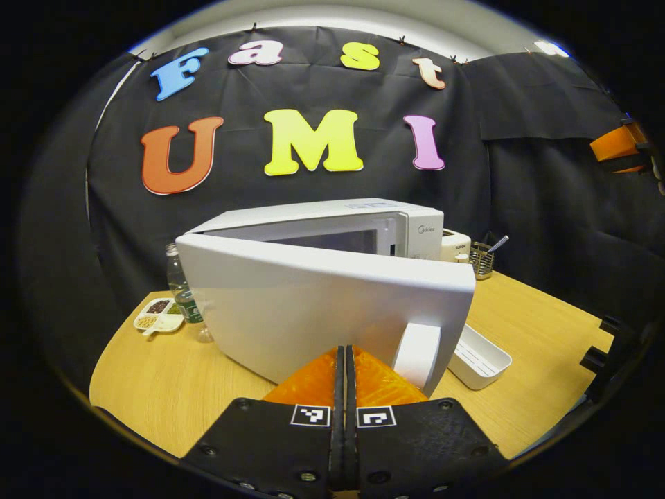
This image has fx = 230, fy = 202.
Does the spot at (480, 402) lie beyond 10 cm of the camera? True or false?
True
